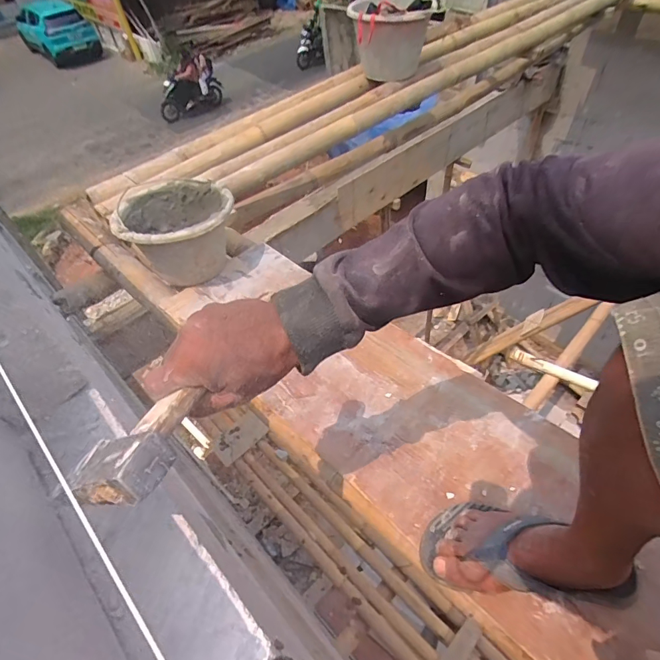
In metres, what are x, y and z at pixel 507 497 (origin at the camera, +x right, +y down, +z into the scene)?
(0.254, 0.240, 0.604)

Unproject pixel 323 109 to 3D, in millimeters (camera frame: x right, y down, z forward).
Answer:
(-22, -762, 1460)

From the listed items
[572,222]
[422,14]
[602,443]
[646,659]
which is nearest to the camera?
[572,222]

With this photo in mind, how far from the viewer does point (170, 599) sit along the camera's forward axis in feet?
1.010

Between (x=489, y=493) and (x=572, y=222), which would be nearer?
(x=572, y=222)

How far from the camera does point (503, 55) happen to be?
5.373 feet

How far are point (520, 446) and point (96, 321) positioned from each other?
5.639 feet

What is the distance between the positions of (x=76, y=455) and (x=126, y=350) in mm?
1621

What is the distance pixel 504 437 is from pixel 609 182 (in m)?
0.499

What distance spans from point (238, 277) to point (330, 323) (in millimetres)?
700

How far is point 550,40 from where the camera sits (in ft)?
6.098

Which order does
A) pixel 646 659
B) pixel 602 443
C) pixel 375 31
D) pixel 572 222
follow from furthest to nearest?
1. pixel 375 31
2. pixel 646 659
3. pixel 602 443
4. pixel 572 222

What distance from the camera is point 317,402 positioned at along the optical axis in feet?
2.411

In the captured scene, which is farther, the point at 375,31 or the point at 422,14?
the point at 375,31

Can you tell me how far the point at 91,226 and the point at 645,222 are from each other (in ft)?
4.106

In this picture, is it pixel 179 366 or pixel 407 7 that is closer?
pixel 179 366

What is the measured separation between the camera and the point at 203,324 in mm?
316

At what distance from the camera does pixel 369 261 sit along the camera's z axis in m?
0.332

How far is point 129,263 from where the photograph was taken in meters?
1.047

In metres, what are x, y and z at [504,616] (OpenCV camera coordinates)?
(0.213, 0.350, 0.515)

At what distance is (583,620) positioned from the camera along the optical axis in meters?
0.505

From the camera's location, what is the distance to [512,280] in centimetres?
35.0

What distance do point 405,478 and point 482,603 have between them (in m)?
0.178
